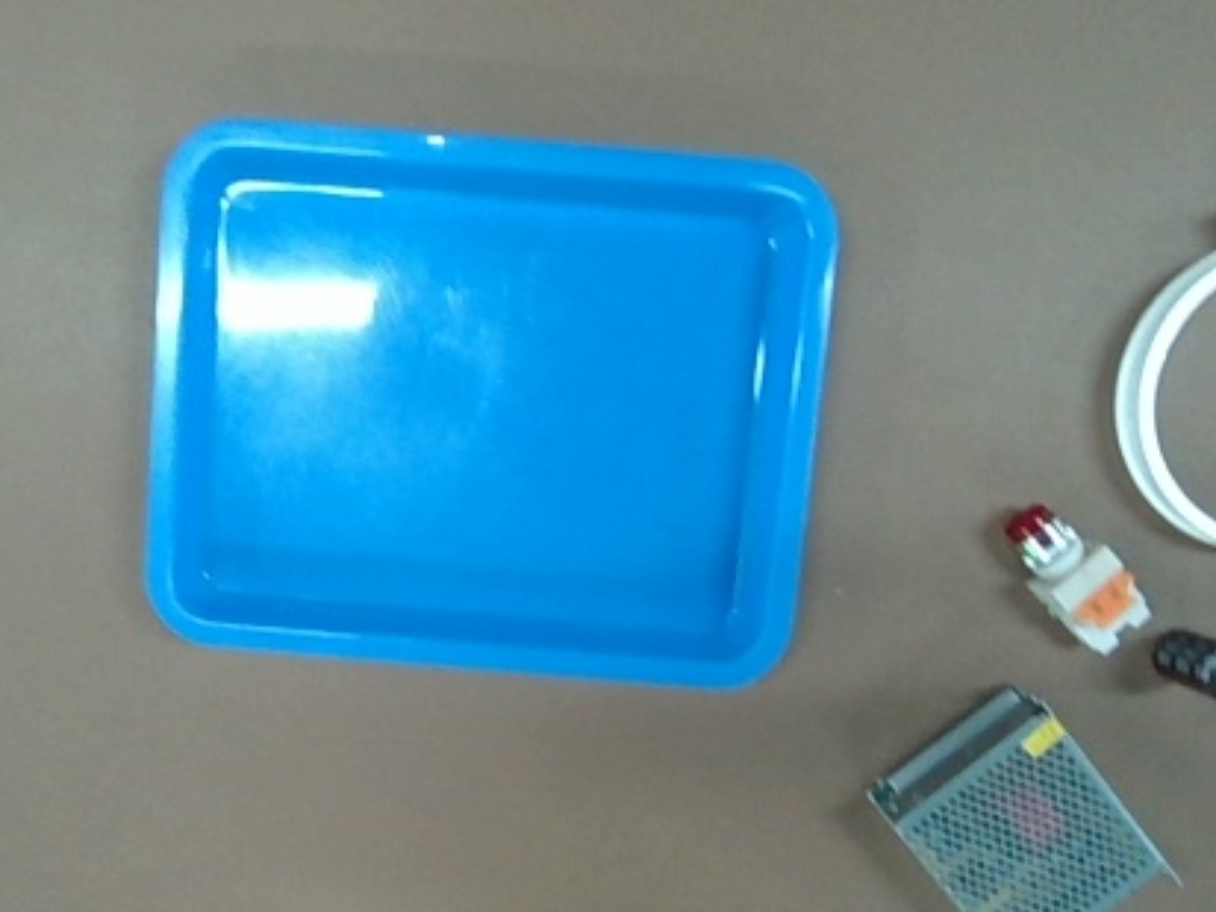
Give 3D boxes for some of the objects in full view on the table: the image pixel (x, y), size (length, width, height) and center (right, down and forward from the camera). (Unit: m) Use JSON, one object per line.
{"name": "blue plastic tray", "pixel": [484, 401], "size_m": [0.331, 0.262, 0.032], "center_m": [-0.063, -0.023, 0.589]}

